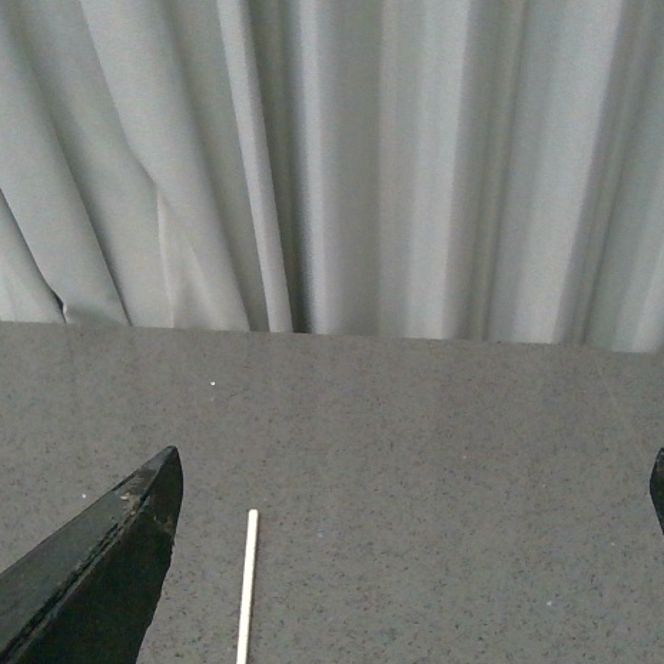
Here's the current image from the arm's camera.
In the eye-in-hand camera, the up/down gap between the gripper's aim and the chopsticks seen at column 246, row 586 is 28cm down.
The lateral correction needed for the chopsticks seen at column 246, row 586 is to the left.
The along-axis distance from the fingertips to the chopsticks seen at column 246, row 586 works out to 18cm.
